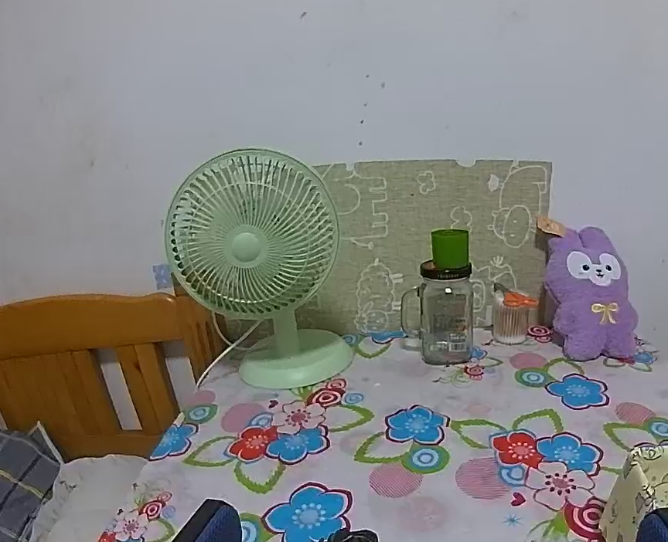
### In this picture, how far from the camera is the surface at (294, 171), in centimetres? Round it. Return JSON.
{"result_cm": 54}

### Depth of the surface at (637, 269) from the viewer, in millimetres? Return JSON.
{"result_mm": 713}

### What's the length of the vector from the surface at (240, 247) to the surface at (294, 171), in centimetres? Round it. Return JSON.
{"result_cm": 11}

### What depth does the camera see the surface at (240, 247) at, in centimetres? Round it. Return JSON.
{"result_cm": 55}

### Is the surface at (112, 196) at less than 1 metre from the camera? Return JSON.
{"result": true}

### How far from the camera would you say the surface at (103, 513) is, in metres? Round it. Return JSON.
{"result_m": 0.52}

